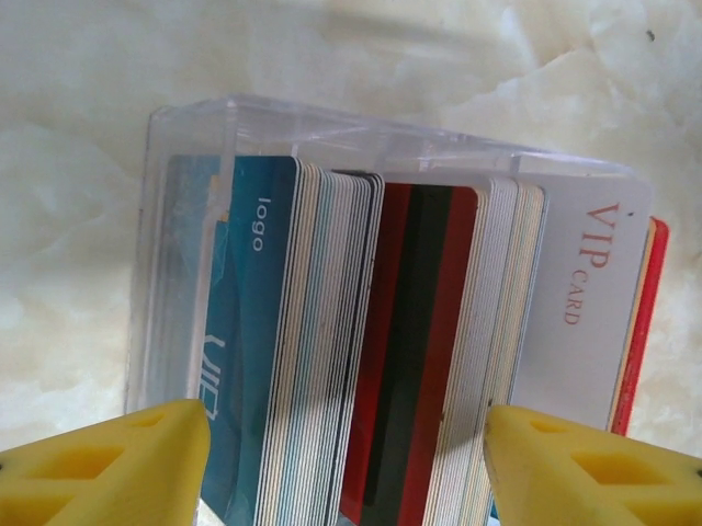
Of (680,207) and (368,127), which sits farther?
(680,207)

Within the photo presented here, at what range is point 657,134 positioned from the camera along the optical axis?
201mm

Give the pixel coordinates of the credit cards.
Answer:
[363, 351]

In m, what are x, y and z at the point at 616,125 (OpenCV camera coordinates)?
(0.122, -0.063, 0.191)

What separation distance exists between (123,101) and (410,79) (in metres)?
0.094

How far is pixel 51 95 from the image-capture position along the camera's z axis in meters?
0.115

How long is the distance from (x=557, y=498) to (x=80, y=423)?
0.131 m

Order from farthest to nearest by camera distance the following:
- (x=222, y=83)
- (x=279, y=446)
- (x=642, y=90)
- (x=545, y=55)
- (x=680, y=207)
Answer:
(x=680, y=207)
(x=642, y=90)
(x=545, y=55)
(x=222, y=83)
(x=279, y=446)

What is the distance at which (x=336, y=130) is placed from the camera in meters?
0.145

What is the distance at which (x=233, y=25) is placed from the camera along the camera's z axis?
0.129m

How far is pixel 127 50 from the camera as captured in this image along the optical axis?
12.0 centimetres

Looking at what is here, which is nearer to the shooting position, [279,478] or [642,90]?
[279,478]

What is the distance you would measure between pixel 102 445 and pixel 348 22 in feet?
0.449

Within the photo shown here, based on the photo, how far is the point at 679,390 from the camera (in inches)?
9.39

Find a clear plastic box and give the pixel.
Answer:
(197,121)

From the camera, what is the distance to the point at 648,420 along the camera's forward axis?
0.763 feet

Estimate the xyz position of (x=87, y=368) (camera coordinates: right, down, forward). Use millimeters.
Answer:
(-77, 31, 129)

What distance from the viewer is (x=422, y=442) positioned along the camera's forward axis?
0.315 feet
